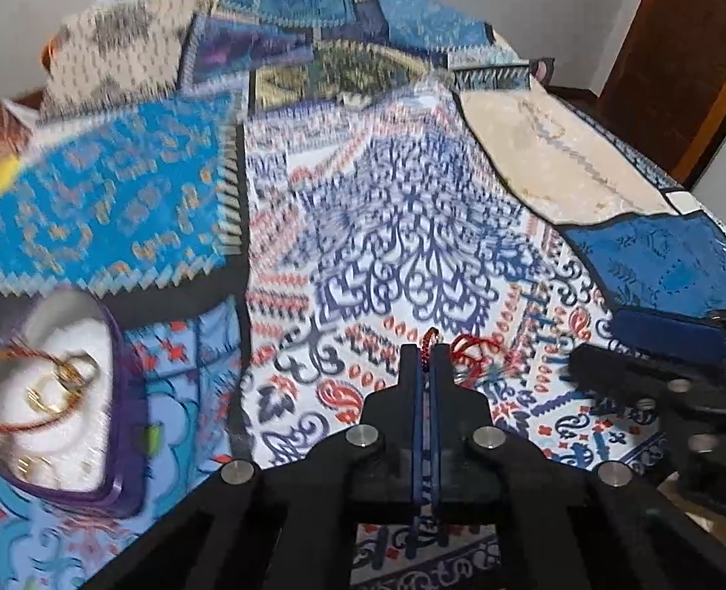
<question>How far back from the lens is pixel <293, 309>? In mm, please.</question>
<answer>158</answer>
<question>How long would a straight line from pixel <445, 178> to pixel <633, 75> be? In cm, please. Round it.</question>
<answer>208</answer>
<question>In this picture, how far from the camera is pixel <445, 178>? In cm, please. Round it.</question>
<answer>20</answer>
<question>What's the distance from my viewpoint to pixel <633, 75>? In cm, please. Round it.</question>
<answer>145</answer>
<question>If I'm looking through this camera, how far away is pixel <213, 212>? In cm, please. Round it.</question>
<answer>23</answer>
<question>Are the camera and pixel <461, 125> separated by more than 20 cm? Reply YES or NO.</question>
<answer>YES.</answer>
